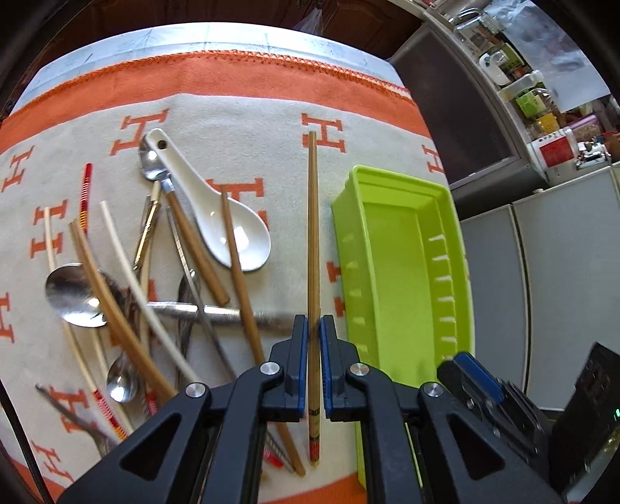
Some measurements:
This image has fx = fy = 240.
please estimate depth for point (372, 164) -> That's 22.6 centimetres.
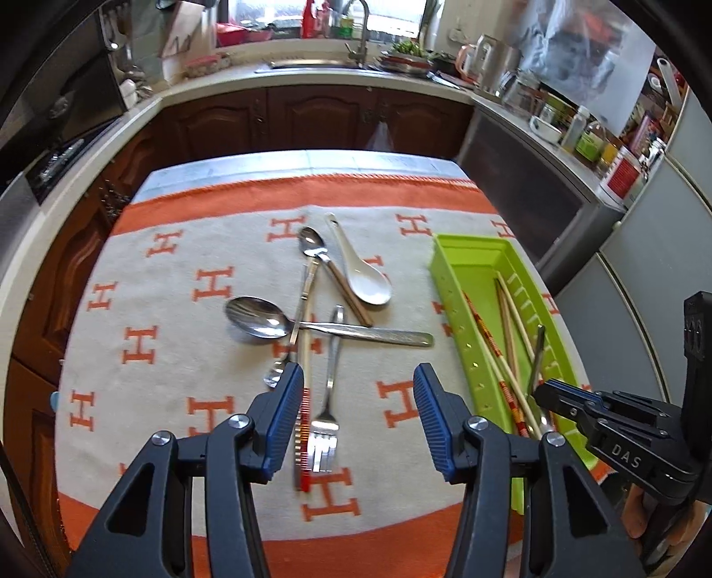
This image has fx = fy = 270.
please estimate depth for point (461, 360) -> That's 25.9 centimetres.
